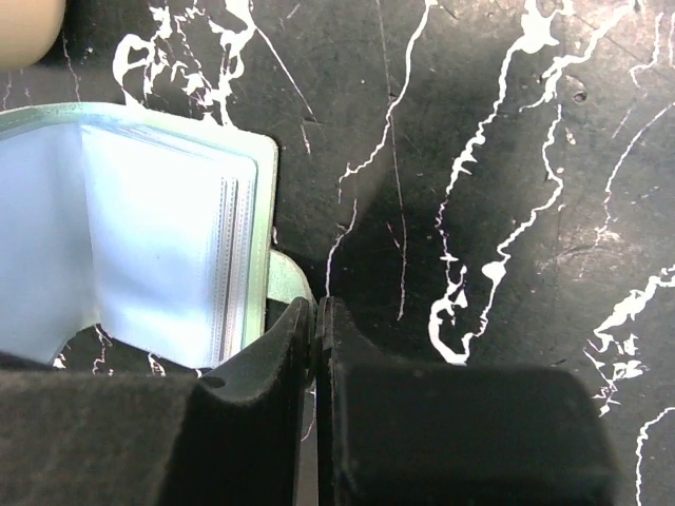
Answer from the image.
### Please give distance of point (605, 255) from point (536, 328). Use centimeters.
Roughly 3.2 centimeters

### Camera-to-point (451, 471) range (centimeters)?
Roughly 2.9 centimeters

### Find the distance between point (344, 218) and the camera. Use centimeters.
Roughly 14.6 centimeters

